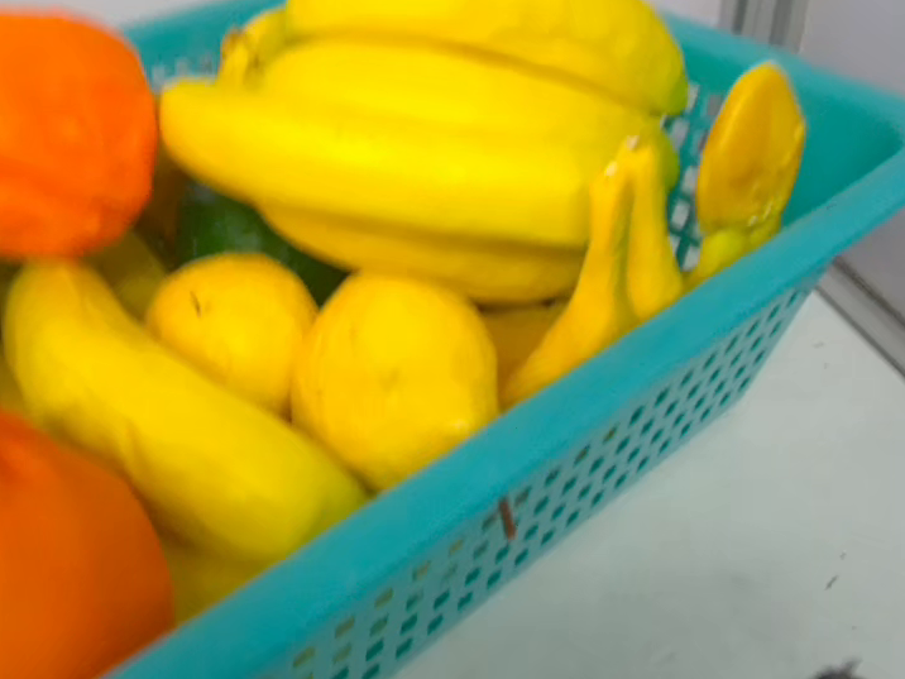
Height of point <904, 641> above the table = 0.0 cm
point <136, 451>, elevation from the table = 8.7 cm
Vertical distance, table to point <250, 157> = 11.9 cm
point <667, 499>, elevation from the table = 0.0 cm
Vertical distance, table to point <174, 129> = 12.1 cm
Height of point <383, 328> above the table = 9.1 cm
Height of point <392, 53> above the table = 13.1 cm
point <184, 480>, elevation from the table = 8.3 cm
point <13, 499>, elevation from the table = 11.2 cm
